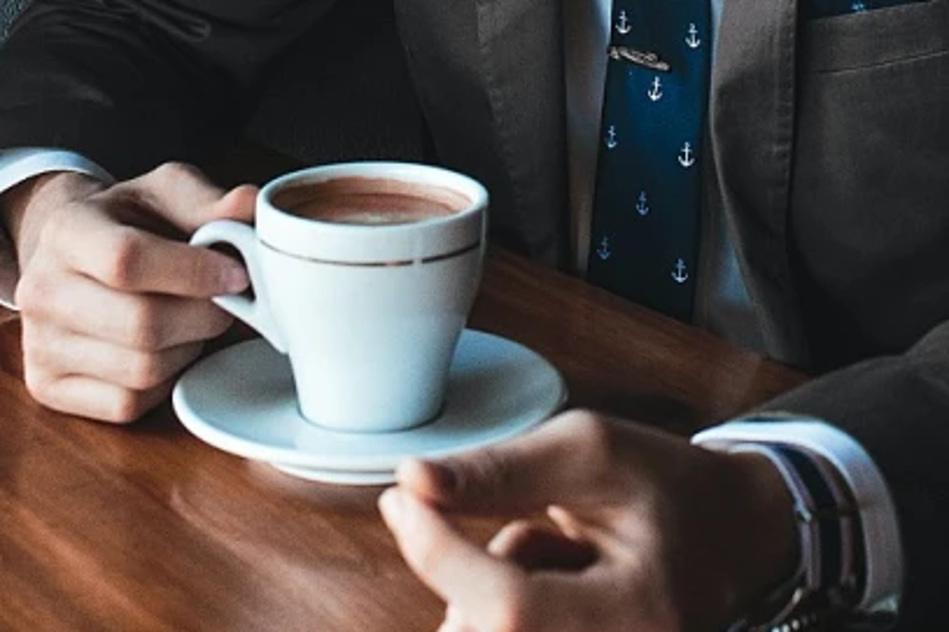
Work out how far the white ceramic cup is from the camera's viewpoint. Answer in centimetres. 104.1
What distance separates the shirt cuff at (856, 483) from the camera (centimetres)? 98.5
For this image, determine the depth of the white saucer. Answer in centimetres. 104.2
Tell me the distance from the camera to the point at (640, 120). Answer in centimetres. 137.8
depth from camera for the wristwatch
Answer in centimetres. 95.0
